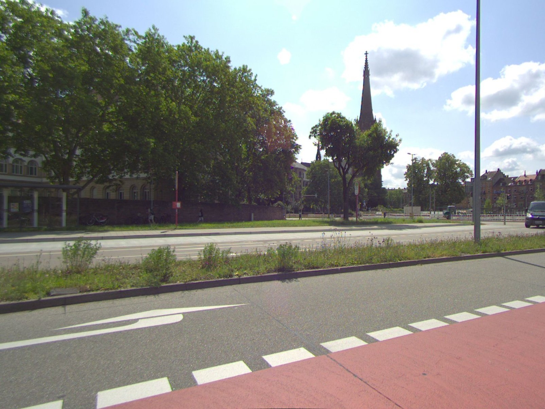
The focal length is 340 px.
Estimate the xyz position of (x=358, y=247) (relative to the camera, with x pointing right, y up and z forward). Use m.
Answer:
(2.36, -1.12, 9.02)

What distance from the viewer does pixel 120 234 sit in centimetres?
1780

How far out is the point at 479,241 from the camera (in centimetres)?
1116

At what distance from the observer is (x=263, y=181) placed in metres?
43.9

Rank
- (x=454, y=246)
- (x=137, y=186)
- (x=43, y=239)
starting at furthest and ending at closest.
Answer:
(x=137, y=186) → (x=43, y=239) → (x=454, y=246)

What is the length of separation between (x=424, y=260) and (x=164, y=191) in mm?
47391

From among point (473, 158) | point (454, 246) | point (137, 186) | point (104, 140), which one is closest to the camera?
point (454, 246)

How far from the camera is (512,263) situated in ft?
27.8

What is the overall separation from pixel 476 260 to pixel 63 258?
9.81 m

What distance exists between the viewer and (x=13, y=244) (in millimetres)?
14543

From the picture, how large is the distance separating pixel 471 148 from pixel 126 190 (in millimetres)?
49919

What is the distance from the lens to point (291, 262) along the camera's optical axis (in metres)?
7.54

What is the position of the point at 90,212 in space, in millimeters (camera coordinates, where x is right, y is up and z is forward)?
(-15605, -637, 29745)

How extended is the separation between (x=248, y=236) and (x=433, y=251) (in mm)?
10597

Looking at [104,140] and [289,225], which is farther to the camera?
[104,140]

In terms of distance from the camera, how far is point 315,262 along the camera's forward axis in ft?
24.9

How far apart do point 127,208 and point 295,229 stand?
18.3 m

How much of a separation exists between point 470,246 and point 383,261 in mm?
4010

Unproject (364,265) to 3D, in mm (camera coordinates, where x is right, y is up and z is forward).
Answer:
(2199, -1388, 7855)

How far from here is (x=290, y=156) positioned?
4716 centimetres

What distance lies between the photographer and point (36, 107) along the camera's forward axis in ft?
71.7

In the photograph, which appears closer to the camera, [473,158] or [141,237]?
[473,158]

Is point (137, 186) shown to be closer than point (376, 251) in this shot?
No
